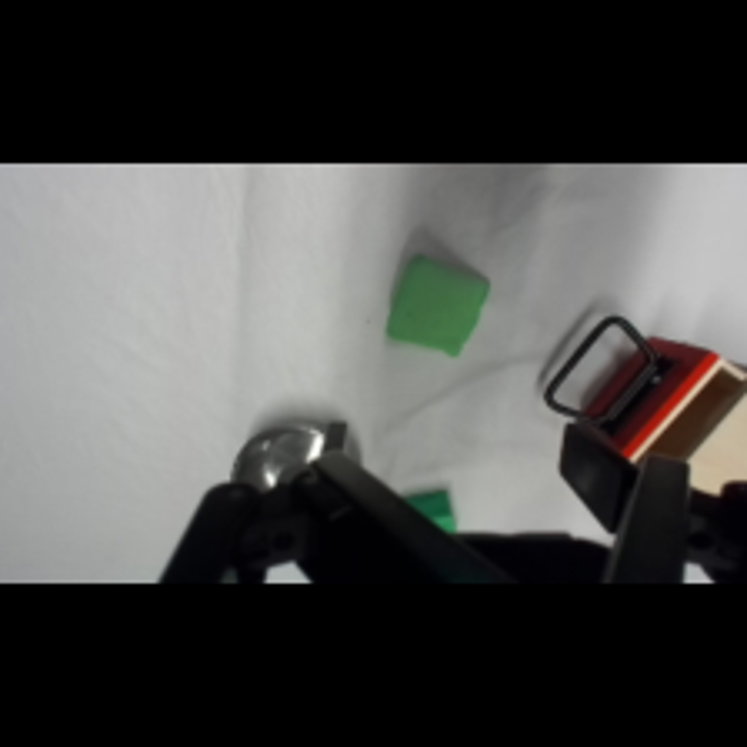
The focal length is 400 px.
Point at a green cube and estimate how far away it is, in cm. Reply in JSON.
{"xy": [438, 308], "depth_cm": 38.4}
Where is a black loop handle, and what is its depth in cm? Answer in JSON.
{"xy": [651, 355], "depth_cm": 38.7}
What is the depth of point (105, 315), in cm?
44.8
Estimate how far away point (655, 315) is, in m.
0.416
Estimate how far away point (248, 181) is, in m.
0.406
